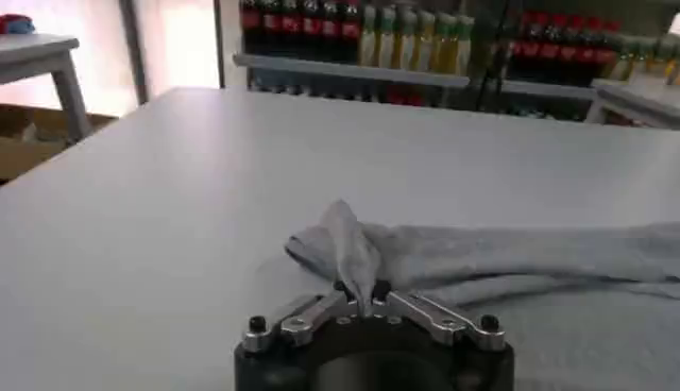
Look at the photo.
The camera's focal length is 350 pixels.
Between the spot at (121,204) and the shirt located at (498,260), the lens is nearest to the shirt located at (498,260).
Between the spot at (26,98) and the spot at (561,226), the lens is nearest to the spot at (561,226).
Between the spot at (302,94) and the spot at (51,285), the lens is nearest to the spot at (51,285).
Between the spot at (148,286) and the spot at (20,115), the lens is nearest to the spot at (148,286).
The real-world distance between the spot at (51,285) and the shirt located at (498,260) is approximately 11.5 inches.
